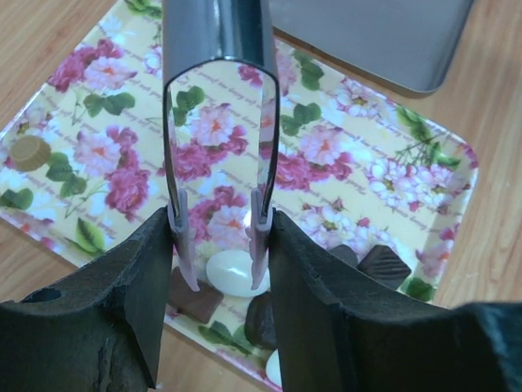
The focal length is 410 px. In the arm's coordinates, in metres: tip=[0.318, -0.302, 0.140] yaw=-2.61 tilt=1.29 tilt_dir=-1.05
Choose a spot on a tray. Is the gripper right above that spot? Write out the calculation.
Tray: at (346, 158)
Where the gripper would land: (214, 271)
Error right in the image: about 0.094 m
Error up in the image: about 0.081 m
Image right, in the arm's axes = (cos(yaw), sin(yaw)) = (cos(-2.61), sin(-2.61)) = (-0.862, -0.507)
Image up, in the arm's axes = (-sin(yaw), cos(yaw)) = (0.507, -0.862)
Move = error right * image right + error up * image up = 0.094 * (-0.862, -0.507) + 0.081 * (0.507, -0.862) = (-0.040, -0.117) m
New position = tip + move = (0.318, -0.302) + (-0.040, -0.117) = (0.278, -0.419) m
Distance to move = sqrt((-0.040)^2 + (-0.117)^2) = 0.124 m
Lined up (within 0.02 m)? 0.124 >= 0.02, so no
